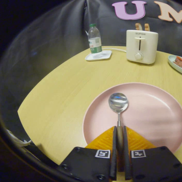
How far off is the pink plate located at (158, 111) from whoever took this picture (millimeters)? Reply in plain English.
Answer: Looking through the camera, the pink plate located at (158, 111) is about 132 mm away.
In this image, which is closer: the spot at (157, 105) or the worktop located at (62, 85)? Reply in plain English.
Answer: Of the worktop located at (62, 85) and the spot at (157, 105), the one nearer the lens is the spot at (157, 105).
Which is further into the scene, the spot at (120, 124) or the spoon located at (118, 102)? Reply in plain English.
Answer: In terms of distance to the camera, between the spot at (120, 124) and the spoon located at (118, 102) the larger belongs to the spoon located at (118, 102).
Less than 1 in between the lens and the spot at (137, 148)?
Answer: no
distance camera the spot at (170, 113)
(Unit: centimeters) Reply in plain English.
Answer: Measured from the camera, the spot at (170, 113) is 11.4 cm away.
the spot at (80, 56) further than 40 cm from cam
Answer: yes
